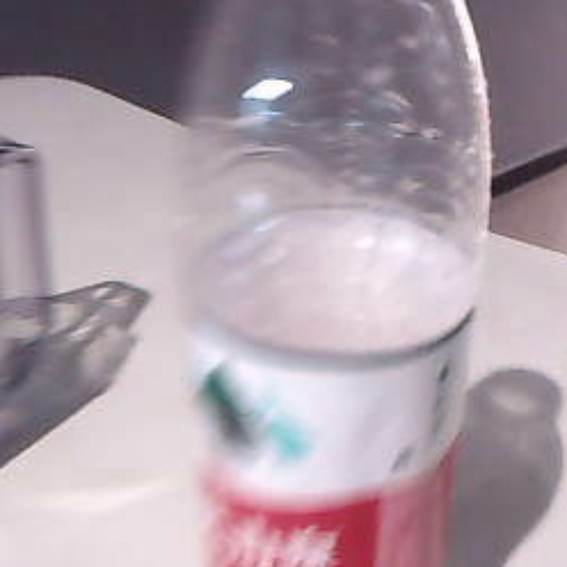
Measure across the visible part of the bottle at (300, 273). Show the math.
Actual span ≈ 5.9 cm
Endpoints: (184, 273), (476, 273)
Span in the image = 476 - 184 = 292 px
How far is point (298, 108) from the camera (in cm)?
18.5
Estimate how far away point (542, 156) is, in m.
2.415
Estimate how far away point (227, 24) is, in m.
0.185
